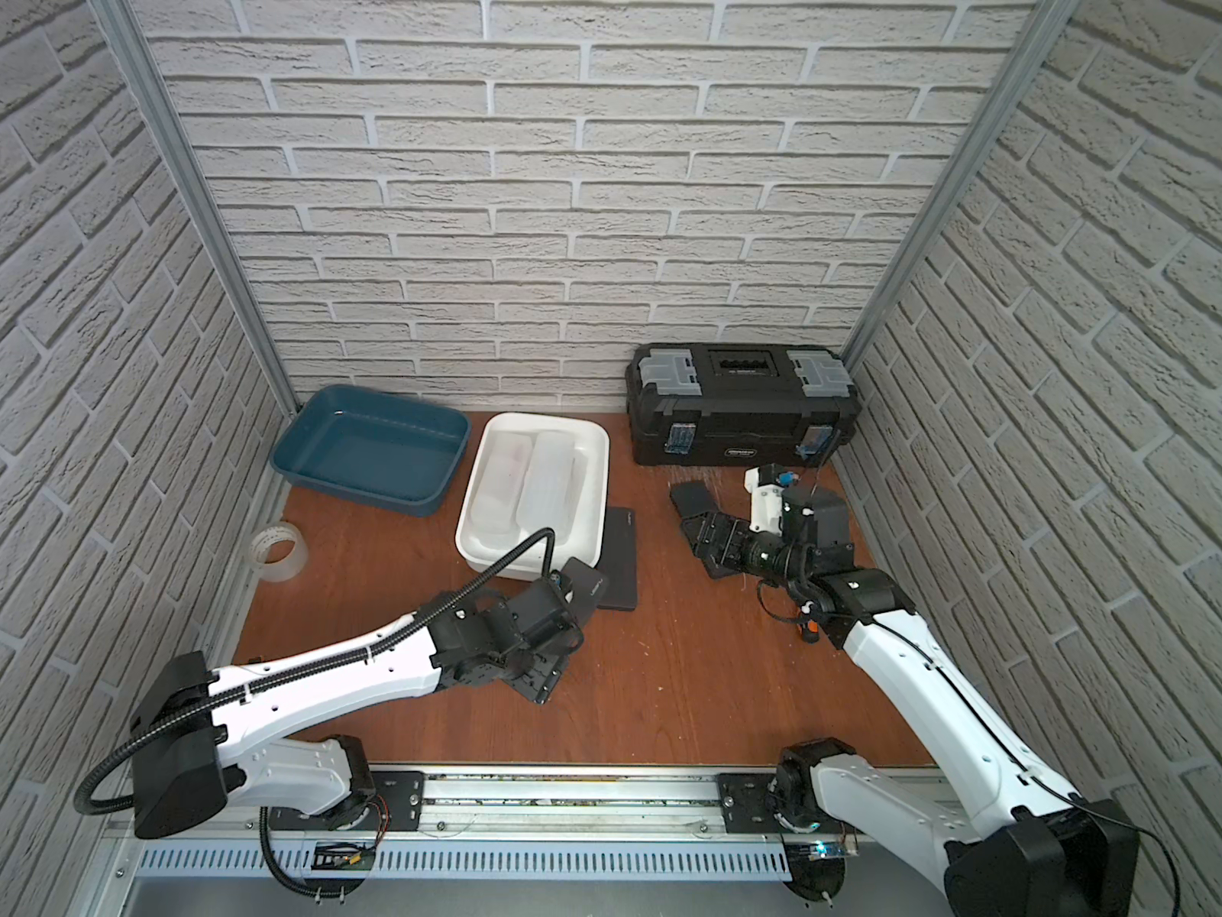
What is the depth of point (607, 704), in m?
0.847
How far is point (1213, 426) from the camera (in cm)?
54.2
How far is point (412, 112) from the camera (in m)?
0.810
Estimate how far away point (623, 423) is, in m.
1.193
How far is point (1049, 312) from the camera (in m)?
0.715
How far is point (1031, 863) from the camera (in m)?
0.375
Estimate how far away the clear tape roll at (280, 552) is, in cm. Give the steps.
Physical span ≈ 11.0 cm
Endpoints: (280, 520), (280, 583)
Span in the image = 583 - 520 = 63 px
Focal length ≈ 550 px
Distance = focal length * physical span / span in the image = 550 * 11.0 / 63 = 96.0 cm
